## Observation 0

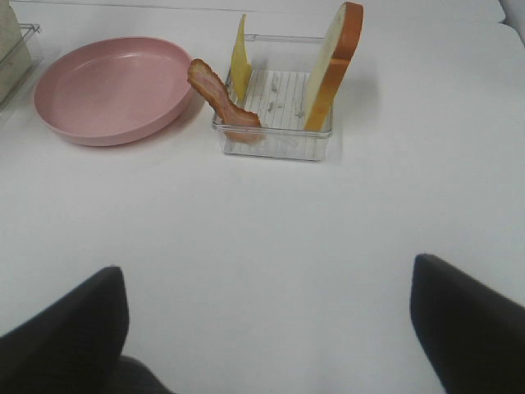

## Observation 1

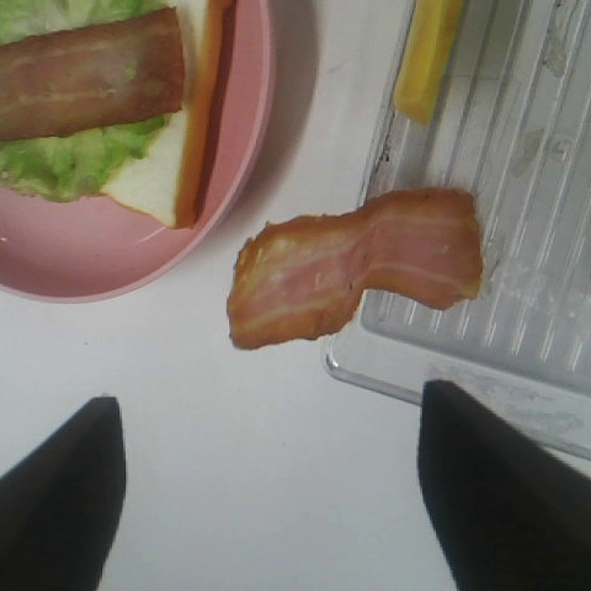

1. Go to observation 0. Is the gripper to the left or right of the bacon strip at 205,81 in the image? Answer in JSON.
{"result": "right"}
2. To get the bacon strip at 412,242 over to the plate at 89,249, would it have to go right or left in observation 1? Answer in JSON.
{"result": "left"}
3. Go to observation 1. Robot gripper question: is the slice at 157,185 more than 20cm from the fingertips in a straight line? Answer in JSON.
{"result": false}
